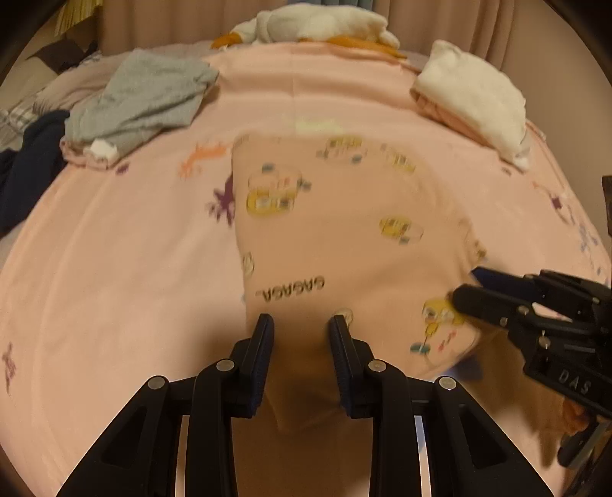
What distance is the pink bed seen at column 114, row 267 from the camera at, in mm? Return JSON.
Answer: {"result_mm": 143}
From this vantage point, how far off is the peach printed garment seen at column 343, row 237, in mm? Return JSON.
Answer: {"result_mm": 140}
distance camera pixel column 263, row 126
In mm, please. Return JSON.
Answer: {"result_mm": 269}
